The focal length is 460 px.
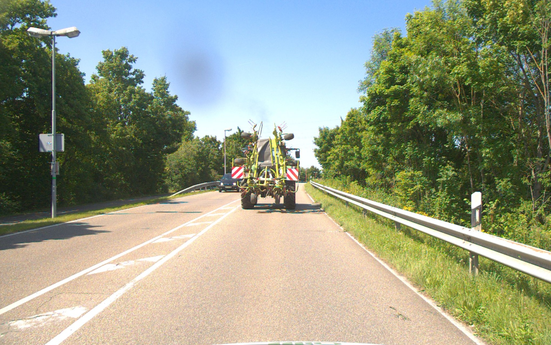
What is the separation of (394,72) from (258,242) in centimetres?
1400

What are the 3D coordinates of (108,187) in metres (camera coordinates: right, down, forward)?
(-12.12, 1.23, 32.73)

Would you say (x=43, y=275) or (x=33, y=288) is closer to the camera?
(x=33, y=288)

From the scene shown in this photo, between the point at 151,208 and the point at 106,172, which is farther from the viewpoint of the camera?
the point at 106,172

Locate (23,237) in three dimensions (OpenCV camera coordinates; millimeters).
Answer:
(-5837, 1470, 10523)

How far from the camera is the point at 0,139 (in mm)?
20798

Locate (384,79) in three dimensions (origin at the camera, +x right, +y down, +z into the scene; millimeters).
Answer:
(4895, -4026, 21649)

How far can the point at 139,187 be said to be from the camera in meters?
38.1

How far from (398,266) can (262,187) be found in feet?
41.0

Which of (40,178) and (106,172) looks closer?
(40,178)

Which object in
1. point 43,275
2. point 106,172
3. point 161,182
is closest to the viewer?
point 43,275

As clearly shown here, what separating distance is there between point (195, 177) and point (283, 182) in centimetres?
4066

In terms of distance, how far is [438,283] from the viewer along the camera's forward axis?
601 cm

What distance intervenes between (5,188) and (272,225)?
1640 centimetres

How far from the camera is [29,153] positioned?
896 inches

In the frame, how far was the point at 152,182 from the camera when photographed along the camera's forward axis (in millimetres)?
41115

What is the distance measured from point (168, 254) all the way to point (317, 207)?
497 inches

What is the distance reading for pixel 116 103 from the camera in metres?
34.2

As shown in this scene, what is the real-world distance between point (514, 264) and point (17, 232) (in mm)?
11193

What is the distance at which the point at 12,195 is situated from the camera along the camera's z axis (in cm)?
2266

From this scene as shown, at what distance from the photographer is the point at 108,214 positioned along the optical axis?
16.5 m

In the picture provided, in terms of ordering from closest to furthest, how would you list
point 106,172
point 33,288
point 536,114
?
point 33,288 < point 536,114 < point 106,172

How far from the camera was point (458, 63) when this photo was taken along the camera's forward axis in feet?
56.4
